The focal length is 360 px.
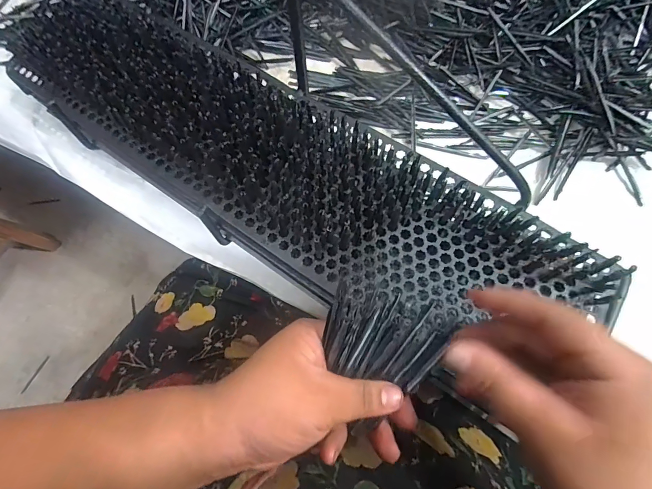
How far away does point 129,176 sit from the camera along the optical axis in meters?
0.426

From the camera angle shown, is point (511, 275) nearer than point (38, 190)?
Yes

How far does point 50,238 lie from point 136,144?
778 mm

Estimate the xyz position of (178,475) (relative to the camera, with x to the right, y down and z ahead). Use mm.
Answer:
(-84, 131, 209)

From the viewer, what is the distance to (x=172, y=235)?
0.425 meters

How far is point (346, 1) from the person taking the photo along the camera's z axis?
9.41 inches

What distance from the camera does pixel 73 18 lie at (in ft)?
1.182

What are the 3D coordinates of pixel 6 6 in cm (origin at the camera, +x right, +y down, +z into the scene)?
(-44.9, -33.6, 48.9)

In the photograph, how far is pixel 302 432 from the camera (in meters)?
0.204

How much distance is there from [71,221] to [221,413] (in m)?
0.996

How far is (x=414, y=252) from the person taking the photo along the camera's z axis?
0.291m

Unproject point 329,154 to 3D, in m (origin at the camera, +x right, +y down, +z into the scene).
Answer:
(0.003, -0.076, 0.306)

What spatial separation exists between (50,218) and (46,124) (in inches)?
26.18

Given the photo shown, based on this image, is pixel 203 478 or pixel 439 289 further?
pixel 439 289

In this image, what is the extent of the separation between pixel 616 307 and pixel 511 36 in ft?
1.079

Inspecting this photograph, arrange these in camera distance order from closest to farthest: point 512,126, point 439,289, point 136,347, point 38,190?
1. point 439,289
2. point 136,347
3. point 512,126
4. point 38,190

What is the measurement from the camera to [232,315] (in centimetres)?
37.6

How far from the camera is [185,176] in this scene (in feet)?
1.049

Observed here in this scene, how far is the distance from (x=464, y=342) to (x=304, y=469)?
0.137m

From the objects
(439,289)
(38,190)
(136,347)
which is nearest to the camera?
(439,289)

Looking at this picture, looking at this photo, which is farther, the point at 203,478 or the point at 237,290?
the point at 237,290

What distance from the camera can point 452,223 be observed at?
0.972ft

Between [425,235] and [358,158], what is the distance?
0.087 m
